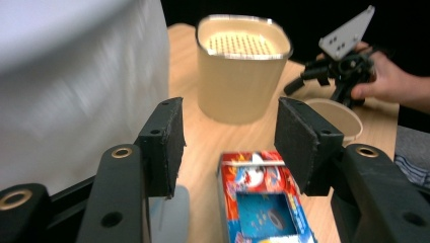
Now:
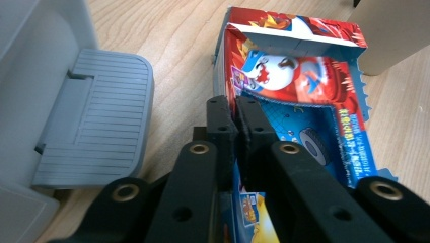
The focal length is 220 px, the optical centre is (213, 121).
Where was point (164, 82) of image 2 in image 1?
[192, 192]
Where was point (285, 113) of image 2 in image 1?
[258, 201]
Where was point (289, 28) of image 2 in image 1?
[251, 160]
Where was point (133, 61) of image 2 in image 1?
[179, 189]
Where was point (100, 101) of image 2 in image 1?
[168, 211]
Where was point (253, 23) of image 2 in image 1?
[233, 159]
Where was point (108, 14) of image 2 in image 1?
hidden
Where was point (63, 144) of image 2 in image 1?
[156, 231]
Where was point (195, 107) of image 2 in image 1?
[209, 205]
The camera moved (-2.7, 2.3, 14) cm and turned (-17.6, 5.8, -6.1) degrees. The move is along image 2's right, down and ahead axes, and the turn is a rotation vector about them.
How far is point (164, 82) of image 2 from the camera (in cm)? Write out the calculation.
Match in image 1: (192, 192)
Lens distortion: small
With the camera's turn undone = (192, 192) rotated by (17.6, -5.8, 6.1) degrees = (167, 119)
Disparity in y = 119 − 82 = 37 px
Pixels from centre = 119 − 121 = -2 px
Depth = (focal length × move down − pixels from centre × move ahead) / disparity = (220 × 2.3 − (-2) × 14) / 37 = (506 − (-28)) / 37 = 534 / 37 = 14.4 cm
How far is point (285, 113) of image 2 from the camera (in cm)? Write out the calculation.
Match in image 1: (258, 201)
Lens distortion: small
With the camera's turn undone = (258, 201) rotated by (17.6, -5.8, 6.1) degrees = (228, 132)
Disparity in x = 228 − 285 = -57 px
Pixels from centre = 228 − 213 = 15 px
Depth = (focal length × move right − pixels from centre × move ahead) / disparity = (220 × (-2.7) − 15 × 14) / (-57) = (-594 − 210) / (-57) = -804 / (-57) = 14.1 cm
